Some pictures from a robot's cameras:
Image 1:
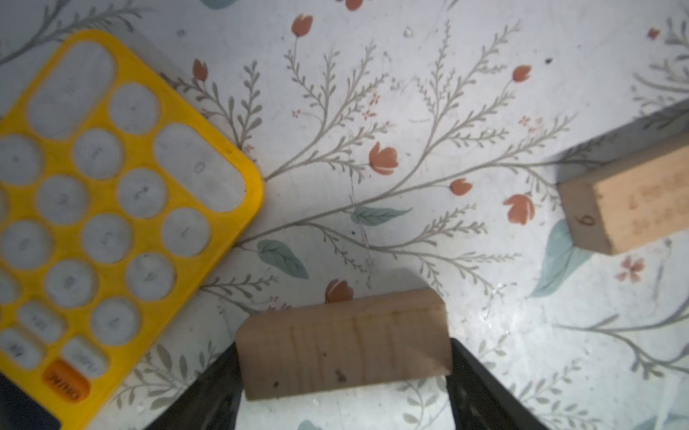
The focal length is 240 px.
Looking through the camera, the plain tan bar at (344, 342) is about 86 millimetres away.
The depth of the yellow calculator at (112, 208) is 85 millimetres.
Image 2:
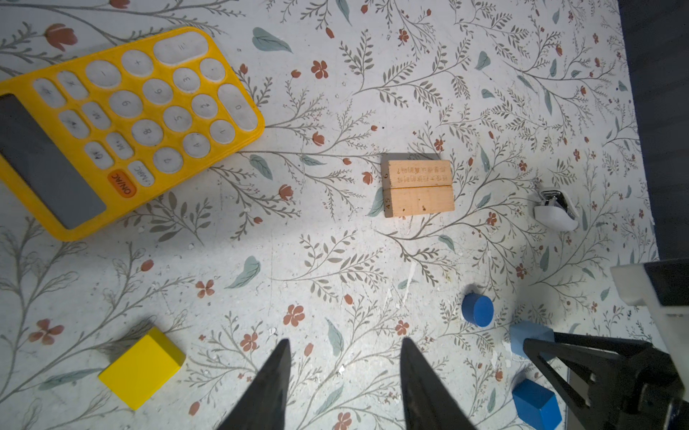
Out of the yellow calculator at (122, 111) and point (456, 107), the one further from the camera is point (456, 107).
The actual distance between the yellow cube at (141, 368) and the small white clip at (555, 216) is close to 416 millimetres.
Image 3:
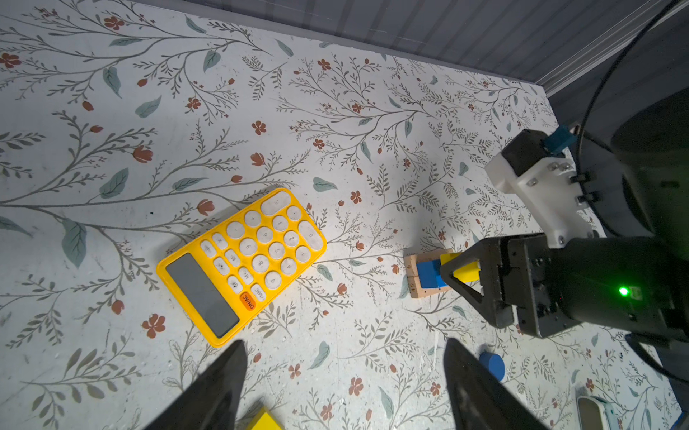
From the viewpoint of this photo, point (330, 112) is 338 millimetres away.
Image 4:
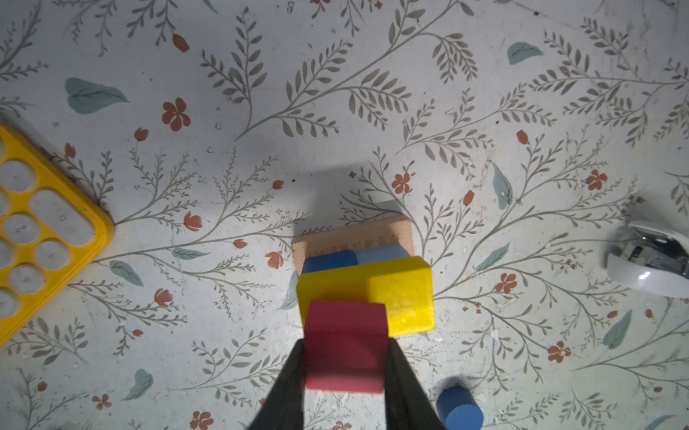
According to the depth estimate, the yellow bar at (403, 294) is 106 millimetres from the camera.
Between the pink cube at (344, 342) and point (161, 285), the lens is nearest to the pink cube at (344, 342).
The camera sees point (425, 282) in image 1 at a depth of 97 millimetres.
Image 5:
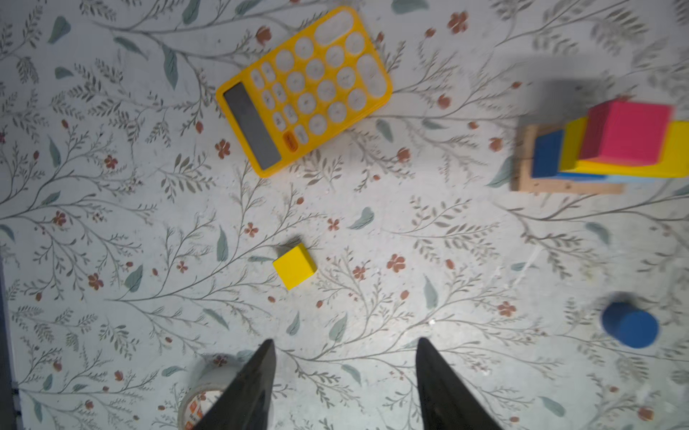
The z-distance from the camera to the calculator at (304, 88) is 210 millimetres.
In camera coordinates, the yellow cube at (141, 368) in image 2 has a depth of 146 millimetres.
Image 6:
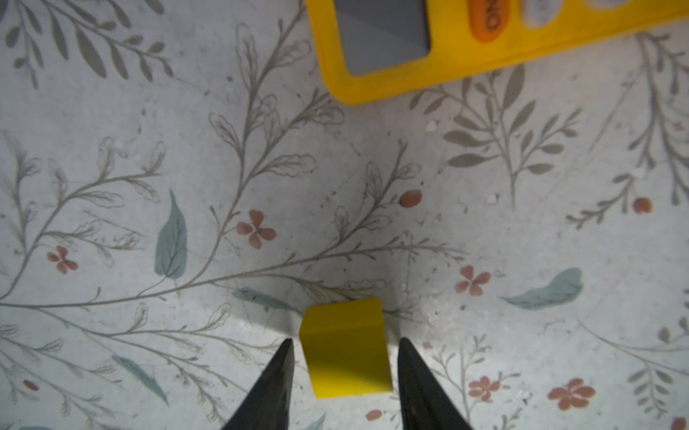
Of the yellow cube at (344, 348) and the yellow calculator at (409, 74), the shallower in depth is the yellow calculator.
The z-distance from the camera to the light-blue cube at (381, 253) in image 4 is 139 millimetres.
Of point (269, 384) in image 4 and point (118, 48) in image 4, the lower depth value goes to point (118, 48) in image 4.
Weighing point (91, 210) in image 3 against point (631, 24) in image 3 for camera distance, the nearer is point (91, 210) in image 3.
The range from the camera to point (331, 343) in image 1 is 86 millimetres.
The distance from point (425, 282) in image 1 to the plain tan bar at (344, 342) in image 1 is 39 millimetres.
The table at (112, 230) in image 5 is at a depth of 262 millimetres.
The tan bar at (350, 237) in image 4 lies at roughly 149 millimetres from the camera.
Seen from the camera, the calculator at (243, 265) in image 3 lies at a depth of 231 millimetres.
